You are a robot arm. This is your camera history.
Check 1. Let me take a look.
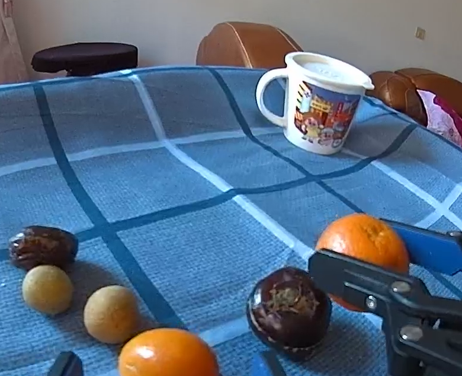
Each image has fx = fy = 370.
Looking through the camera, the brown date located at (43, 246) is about 16.2 centimeters away.
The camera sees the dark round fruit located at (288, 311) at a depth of 16.0 centimeters.
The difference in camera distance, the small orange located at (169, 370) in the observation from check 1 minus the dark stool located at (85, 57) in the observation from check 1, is -160.6 centimeters.
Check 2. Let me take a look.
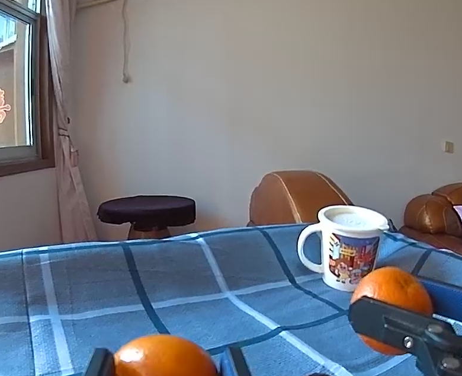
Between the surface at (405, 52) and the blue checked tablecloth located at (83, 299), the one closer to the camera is the blue checked tablecloth located at (83, 299).
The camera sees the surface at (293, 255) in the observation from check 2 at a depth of 52.0 centimeters.
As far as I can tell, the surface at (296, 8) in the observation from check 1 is 223.6 centimeters from the camera.
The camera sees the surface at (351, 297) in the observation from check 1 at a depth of 13.0 centimeters.
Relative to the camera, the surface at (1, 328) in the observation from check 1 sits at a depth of 14.3 centimeters.
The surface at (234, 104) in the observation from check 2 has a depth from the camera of 251.3 centimeters.
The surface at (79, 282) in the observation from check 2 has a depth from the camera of 37.6 centimeters.
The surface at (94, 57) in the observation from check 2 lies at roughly 244.9 centimeters from the camera.
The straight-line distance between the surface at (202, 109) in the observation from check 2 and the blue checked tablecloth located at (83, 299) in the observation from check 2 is 225.8 centimeters.
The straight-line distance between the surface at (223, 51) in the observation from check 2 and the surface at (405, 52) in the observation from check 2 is 141.0 centimeters.
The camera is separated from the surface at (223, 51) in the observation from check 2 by 247.6 centimeters.
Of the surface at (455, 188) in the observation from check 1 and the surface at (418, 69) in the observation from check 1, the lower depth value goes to the surface at (455, 188) in the observation from check 1.
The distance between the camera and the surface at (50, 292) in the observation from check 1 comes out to 15.2 centimeters.
